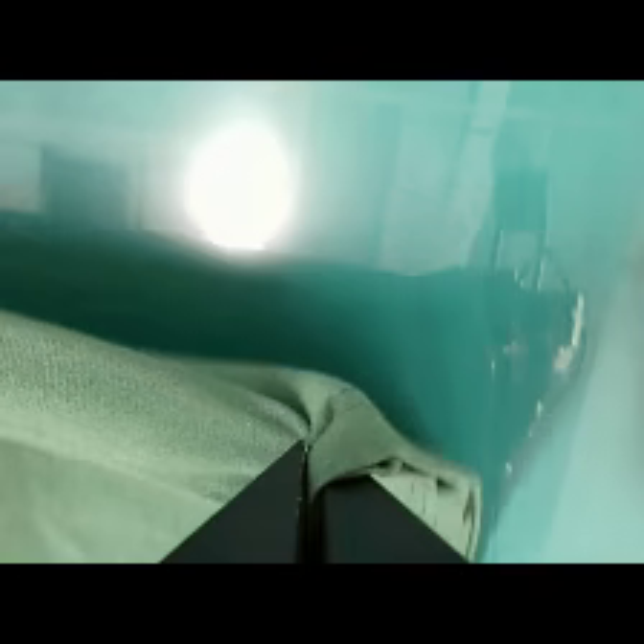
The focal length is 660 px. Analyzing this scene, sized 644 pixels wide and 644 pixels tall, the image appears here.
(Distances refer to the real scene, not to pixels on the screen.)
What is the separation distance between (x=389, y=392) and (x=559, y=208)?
10.2 cm

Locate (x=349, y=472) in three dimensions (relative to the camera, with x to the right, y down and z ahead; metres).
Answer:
(0.015, 0.025, 0.143)

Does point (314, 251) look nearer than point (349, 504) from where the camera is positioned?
No

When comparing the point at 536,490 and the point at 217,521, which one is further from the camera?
the point at 536,490

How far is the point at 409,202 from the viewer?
273 mm

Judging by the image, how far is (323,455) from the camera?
155 mm

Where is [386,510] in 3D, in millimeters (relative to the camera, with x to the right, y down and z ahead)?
(20, 28, 123)

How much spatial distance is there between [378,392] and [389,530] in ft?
0.60

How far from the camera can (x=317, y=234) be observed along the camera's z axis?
28.0 centimetres

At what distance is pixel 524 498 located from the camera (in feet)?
0.99

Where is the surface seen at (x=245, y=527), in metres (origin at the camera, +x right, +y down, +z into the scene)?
(-0.006, 0.030, 0.117)

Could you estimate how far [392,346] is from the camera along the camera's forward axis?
0.948 ft

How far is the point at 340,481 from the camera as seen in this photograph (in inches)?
5.41

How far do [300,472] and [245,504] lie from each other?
0.02 metres

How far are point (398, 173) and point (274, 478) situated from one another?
172 millimetres

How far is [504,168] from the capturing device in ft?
0.86

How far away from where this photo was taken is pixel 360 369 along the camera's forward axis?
29.3 centimetres

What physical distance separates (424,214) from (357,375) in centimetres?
7.5

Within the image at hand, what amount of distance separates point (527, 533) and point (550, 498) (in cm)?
2.0

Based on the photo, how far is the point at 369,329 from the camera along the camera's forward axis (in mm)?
288

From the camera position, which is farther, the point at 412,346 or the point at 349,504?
the point at 412,346
